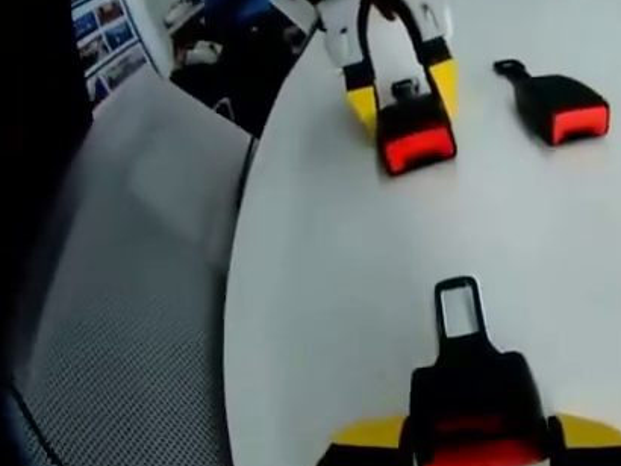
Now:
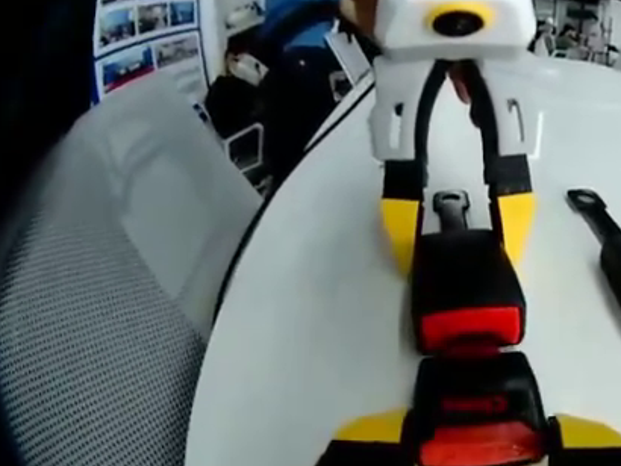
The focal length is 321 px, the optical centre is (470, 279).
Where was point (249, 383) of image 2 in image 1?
[270, 243]
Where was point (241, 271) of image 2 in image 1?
[251, 185]
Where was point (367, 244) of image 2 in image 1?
[341, 134]
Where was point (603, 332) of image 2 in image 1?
[518, 143]
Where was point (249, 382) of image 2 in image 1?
[270, 242]
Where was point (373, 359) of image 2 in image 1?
[354, 194]
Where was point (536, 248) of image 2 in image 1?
[466, 104]
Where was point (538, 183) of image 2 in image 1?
[470, 64]
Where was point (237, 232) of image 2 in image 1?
[240, 164]
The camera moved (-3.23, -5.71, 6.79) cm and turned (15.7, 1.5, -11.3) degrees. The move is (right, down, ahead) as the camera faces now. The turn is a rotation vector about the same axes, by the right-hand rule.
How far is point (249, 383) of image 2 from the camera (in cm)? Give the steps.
Match in image 1: (270, 243)
Lens distortion: too large to triangulate
Estimated depth ≈ 13.7 cm
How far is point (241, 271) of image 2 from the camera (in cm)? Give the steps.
Match in image 1: (251, 185)
Lens distortion: too large to triangulate
Estimated depth ≈ 19.9 cm
